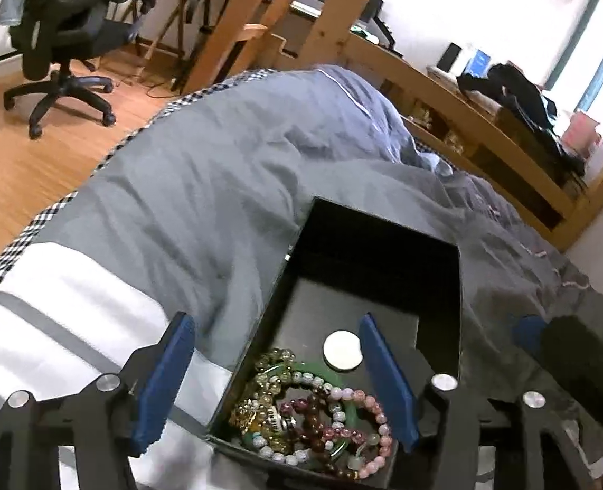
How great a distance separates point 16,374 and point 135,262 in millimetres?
96

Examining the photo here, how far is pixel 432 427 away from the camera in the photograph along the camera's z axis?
0.07 meters

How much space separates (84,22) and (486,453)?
1.47m

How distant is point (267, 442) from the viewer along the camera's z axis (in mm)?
159

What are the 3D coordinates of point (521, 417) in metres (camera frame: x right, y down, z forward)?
(0.056, 0.043, 0.059)

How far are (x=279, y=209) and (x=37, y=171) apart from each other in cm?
108.4

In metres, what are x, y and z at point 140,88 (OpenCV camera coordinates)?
(-0.889, -0.879, 1.519)

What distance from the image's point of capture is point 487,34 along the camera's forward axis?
1.45 metres

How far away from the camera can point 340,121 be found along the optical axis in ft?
1.52

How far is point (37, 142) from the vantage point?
36.10 inches

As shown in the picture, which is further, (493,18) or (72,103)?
(493,18)

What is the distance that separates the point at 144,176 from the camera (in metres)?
0.21

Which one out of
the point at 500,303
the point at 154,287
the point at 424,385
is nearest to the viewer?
the point at 424,385

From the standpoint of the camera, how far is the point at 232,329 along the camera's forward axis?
0.21 m

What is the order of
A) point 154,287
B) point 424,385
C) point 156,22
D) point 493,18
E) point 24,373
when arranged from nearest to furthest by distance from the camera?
point 424,385 → point 24,373 → point 154,287 → point 493,18 → point 156,22

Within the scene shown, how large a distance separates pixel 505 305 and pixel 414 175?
23.7 centimetres

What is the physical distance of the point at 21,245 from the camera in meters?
0.26

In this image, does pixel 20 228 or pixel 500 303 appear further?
pixel 20 228

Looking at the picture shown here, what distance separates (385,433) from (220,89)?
64.8 centimetres

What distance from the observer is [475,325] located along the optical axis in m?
0.29

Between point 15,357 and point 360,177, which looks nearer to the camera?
point 15,357

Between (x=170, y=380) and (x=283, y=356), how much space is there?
4.89 inches

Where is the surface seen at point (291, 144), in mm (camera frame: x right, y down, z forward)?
(-9, -105, 330)
